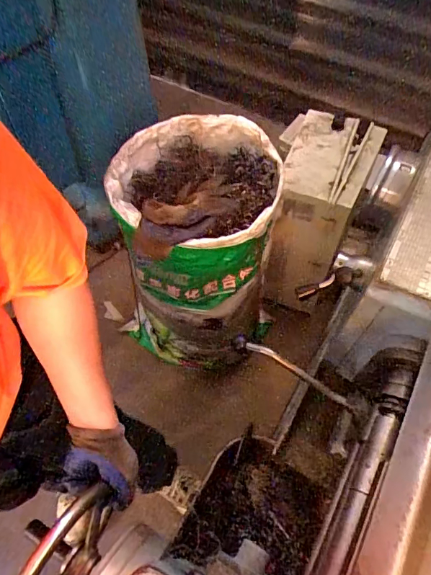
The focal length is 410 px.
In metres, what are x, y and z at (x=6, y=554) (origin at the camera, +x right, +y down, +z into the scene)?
(-0.489, 0.626, 0.965)

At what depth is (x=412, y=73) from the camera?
3.723 feet

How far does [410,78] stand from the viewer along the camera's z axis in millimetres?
1166

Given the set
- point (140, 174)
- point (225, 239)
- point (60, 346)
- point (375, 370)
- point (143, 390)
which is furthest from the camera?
point (143, 390)

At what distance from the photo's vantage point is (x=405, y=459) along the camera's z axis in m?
0.417

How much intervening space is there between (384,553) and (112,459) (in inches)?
11.79

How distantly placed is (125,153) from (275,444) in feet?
2.173

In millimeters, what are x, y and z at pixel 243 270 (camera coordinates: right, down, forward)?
(63, -39, 939)

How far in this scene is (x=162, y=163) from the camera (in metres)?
0.892

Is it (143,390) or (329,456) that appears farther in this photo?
(143,390)

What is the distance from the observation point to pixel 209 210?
2.601 ft

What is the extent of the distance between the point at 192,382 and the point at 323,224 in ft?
1.983

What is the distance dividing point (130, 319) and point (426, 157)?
0.930 metres

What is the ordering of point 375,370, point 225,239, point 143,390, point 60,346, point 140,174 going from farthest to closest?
point 143,390
point 140,174
point 225,239
point 375,370
point 60,346

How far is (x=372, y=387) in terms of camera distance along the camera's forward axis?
63.9 centimetres

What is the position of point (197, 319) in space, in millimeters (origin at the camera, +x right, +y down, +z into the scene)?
(-45, 79, 1009)

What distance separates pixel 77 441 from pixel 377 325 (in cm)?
42.4

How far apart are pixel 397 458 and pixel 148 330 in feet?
2.795

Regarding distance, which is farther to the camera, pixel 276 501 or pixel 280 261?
pixel 280 261

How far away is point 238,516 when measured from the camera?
2.707 ft

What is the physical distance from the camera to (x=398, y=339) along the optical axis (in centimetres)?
57.8

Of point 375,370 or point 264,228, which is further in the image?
point 264,228

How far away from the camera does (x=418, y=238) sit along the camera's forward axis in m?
0.570
